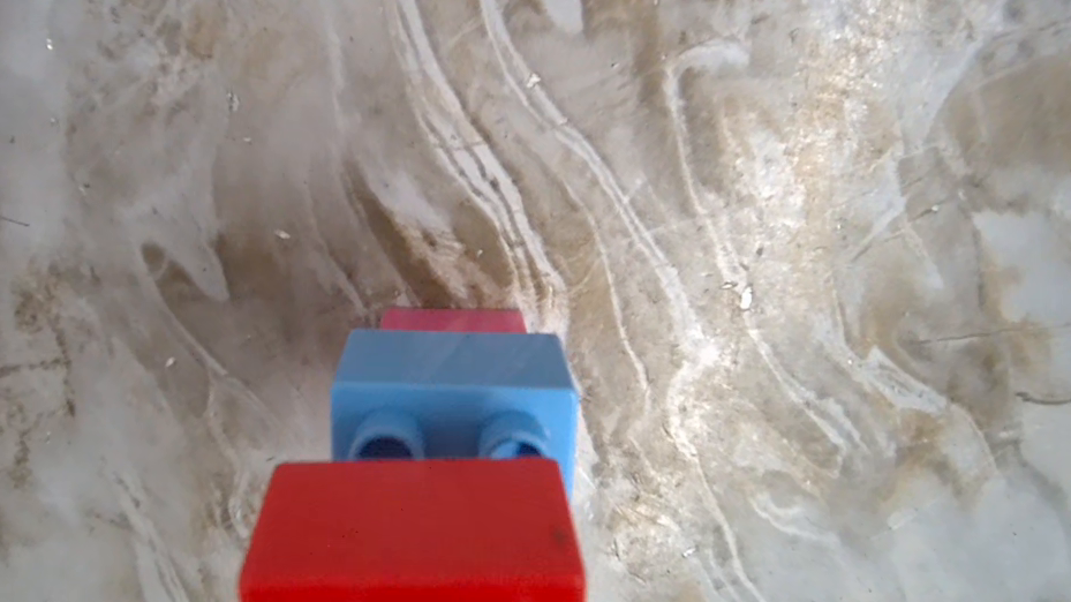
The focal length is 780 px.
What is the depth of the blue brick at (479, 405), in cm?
9.8
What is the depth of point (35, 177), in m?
0.171
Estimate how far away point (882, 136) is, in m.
0.161
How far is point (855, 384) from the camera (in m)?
0.178
